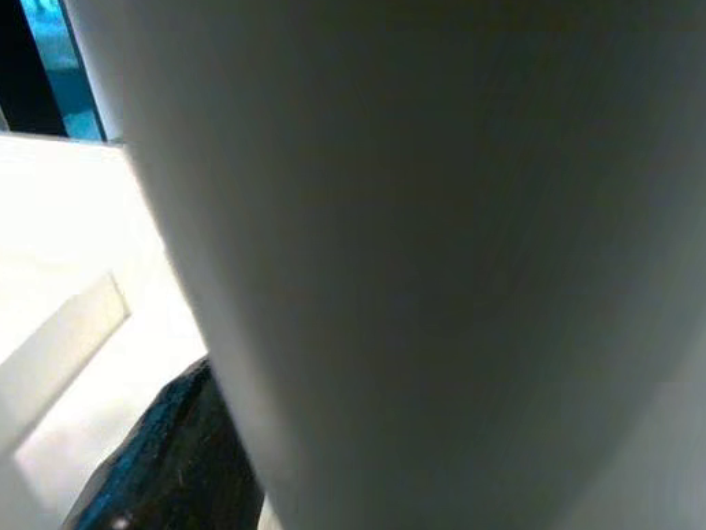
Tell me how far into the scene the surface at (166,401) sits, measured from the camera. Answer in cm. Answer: 7.0
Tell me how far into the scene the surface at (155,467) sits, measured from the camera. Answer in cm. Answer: 6.2
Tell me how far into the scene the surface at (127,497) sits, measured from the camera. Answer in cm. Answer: 5.9
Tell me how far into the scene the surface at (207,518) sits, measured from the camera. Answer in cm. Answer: 6.4
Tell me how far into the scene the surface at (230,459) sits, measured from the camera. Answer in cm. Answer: 6.8
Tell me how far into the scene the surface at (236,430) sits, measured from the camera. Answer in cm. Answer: 6.7
